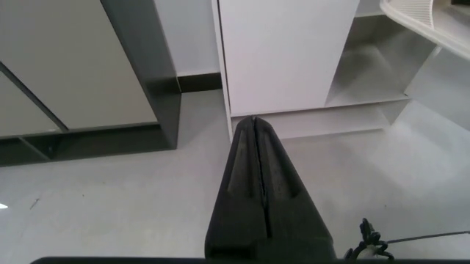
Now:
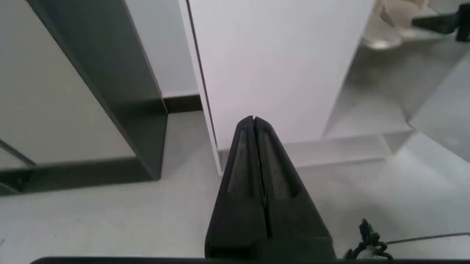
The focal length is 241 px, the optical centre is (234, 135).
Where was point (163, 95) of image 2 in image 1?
[177, 73]
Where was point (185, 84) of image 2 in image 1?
[198, 64]
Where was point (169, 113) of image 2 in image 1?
[182, 92]
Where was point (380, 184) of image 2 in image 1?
[378, 151]
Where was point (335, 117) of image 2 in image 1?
[337, 89]
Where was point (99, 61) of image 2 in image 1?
[131, 32]
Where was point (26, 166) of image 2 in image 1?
[60, 130]
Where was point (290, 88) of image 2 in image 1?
[297, 54]
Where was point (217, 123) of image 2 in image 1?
[232, 89]
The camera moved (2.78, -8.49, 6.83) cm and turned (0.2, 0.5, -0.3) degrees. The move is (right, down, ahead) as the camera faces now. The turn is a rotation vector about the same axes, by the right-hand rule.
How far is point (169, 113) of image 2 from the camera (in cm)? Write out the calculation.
Same point in image 1: (182, 92)
Lens distortion: small
Without the rotation = (182, 92) rotated by (-0.2, -0.5, 0.3) degrees = (180, 93)
Parallax in y = 93 - 113 = -20 px
Pixels from centre = 93 - 135 = -42 px
Depth = (focal length * move down - pixels from centre * move ahead) / parallax = (241 * (-8.49) - (-42) * 6.83) / (-20) = (-2046.09 - (-286.86)) / (-20) = -1759.23 / (-20) = 88.0 cm
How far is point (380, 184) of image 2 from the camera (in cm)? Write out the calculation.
Same point in image 1: (378, 151)
Lens distortion: small
Without the rotation = (378, 151) rotated by (-0.2, -0.5, 0.3) degrees = (375, 153)
Parallax in y = 153 - 184 = -31 px
Pixels from centre = 153 - 135 = 18 px
Depth = (focal length * move down - pixels from centre * move ahead) / parallax = (241 * (-8.49) - 18 * 6.83) / (-31) = (-2046.09 - 122.94) / (-31) = -2169.03 / (-31) = 70.0 cm
